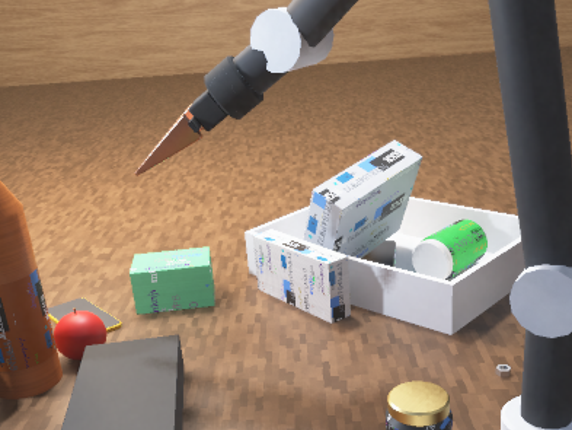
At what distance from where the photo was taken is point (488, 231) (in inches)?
48.00

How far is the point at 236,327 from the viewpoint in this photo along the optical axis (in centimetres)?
104.0

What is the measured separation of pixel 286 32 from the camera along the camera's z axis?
2.704 ft

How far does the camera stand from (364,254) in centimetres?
121.5

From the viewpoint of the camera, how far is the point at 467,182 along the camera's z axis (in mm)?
1648

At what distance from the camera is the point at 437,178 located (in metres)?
1.70

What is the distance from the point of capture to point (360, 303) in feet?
3.51

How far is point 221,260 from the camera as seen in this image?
1303mm
